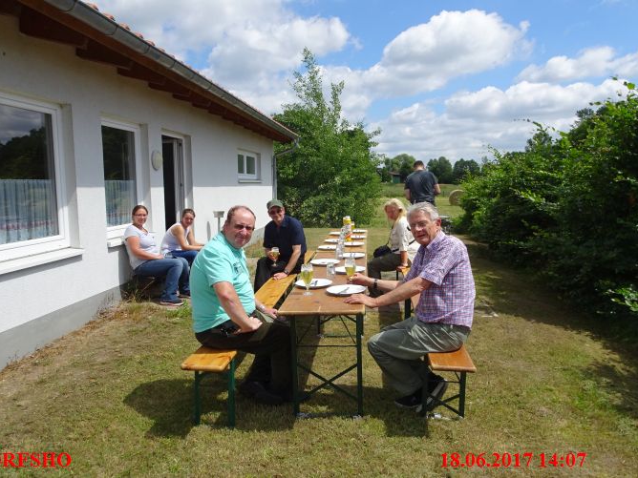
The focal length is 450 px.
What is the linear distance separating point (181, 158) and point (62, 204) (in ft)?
10.4

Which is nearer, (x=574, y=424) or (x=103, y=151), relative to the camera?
(x=574, y=424)

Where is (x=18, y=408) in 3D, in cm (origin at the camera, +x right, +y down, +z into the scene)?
(-211, 119, 321)

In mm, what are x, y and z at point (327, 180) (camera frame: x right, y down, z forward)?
(320, -2246, 17419)

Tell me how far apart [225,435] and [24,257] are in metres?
2.53

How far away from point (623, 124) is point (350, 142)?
44.1 ft

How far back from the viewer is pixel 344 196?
1730cm

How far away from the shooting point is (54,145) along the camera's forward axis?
4.50 meters

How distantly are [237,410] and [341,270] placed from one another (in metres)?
1.54

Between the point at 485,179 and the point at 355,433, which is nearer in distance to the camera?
the point at 355,433

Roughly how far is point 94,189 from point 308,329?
277cm

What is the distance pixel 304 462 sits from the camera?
2662 millimetres

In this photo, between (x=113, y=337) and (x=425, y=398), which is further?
(x=113, y=337)

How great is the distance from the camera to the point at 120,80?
5.48 meters

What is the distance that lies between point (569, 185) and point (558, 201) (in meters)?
0.41

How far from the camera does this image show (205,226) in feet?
27.0

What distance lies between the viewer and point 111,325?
15.9 feet

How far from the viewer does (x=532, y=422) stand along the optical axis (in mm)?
3077

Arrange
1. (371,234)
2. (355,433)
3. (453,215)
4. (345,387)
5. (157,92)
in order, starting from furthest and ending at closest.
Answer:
(453,215)
(371,234)
(157,92)
(345,387)
(355,433)

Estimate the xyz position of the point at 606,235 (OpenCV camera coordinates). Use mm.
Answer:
(3401, -45, 5294)

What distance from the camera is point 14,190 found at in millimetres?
4063

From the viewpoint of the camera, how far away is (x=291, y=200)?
17.7 metres

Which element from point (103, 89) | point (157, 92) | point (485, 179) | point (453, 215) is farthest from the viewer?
point (453, 215)
